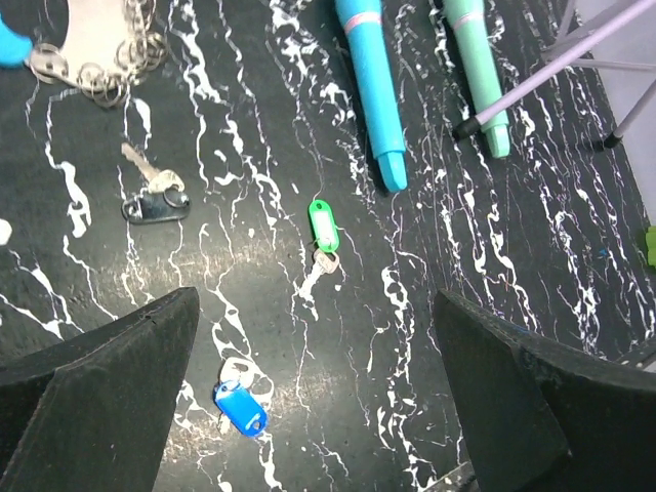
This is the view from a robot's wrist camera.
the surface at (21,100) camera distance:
27 cm.
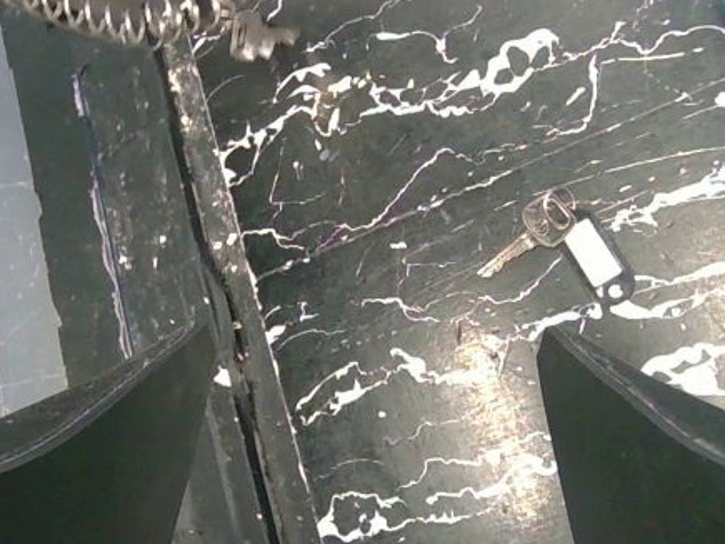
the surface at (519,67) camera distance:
33 cm.
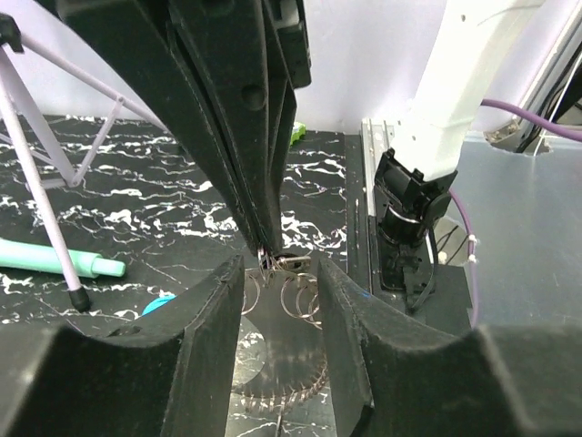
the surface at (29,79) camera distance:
72 cm.
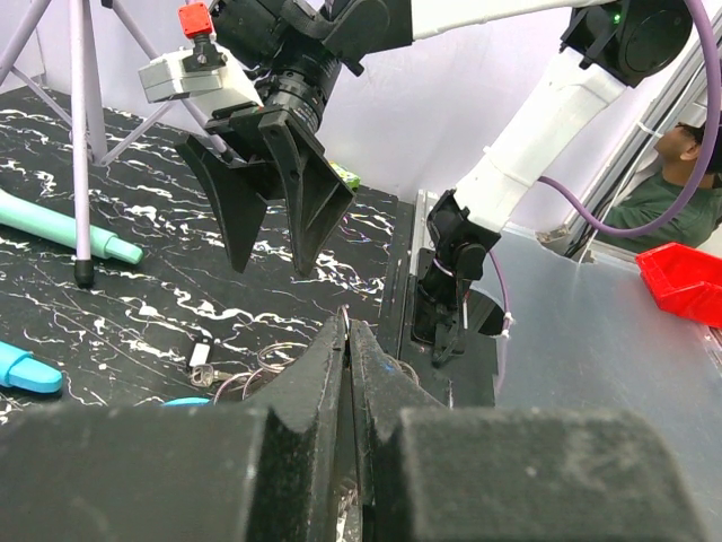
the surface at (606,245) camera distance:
86 cm.
